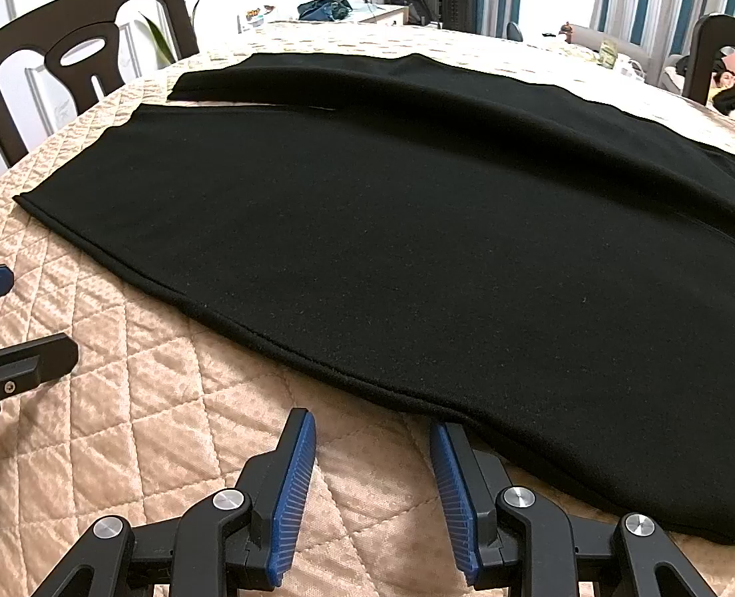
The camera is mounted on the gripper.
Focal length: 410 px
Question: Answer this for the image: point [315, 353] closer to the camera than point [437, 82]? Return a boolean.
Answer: true

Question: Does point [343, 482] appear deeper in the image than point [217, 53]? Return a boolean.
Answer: false

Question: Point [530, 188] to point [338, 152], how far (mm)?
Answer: about 110 millimeters

